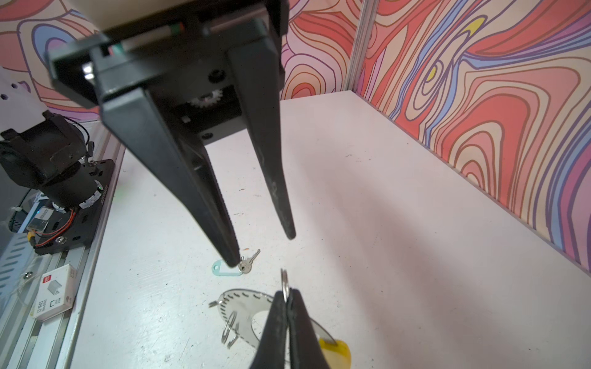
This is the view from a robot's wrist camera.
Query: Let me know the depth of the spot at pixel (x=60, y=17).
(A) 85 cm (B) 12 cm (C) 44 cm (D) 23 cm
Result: C
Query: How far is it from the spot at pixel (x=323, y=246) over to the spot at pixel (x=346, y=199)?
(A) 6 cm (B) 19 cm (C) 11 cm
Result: C
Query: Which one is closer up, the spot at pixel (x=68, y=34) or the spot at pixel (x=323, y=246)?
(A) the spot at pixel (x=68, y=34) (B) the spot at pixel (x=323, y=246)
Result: B
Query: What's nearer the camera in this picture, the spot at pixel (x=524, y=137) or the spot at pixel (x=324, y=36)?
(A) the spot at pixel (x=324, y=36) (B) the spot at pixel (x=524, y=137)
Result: B
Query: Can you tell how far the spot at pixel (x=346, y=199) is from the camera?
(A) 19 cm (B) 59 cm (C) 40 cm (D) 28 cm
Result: C
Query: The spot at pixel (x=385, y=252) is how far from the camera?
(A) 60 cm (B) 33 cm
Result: B
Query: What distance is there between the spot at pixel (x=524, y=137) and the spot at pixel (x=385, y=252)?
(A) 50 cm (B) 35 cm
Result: B
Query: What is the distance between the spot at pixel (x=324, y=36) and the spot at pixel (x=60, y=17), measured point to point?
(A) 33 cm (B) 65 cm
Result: B
